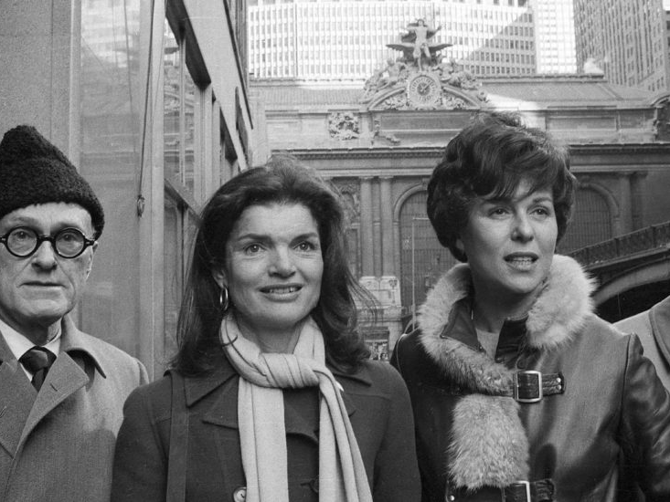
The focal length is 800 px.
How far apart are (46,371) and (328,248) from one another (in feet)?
2.89

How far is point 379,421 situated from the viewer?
2.26 metres

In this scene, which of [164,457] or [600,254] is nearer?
[164,457]

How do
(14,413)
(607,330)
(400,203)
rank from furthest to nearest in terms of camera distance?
(400,203), (607,330), (14,413)

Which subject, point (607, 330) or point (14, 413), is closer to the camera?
point (14, 413)

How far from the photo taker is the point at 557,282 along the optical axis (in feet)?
8.34

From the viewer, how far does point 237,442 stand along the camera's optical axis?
6.98ft

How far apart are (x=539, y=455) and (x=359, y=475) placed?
597 mm

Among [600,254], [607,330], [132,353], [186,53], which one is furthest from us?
[600,254]

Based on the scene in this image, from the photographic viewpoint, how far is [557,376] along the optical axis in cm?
240

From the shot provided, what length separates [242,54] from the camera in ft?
58.2

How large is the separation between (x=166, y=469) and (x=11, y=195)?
2.81 feet

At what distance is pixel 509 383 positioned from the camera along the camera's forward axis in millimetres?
2446

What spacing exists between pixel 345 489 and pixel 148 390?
596mm

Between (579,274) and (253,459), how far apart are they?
1208mm

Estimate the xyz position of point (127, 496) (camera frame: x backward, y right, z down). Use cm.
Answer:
(-207, -53, 63)

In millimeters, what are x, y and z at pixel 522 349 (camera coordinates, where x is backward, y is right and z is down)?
(-2492, 584, 306)

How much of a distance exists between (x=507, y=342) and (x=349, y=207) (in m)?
0.66

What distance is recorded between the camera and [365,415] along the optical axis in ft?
7.34

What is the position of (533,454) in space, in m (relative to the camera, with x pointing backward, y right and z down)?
(-2.38, 0.59, 0.61)

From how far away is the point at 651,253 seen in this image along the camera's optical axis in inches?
989

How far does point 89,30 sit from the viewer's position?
3.75 meters

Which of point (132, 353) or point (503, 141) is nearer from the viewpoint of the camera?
point (503, 141)
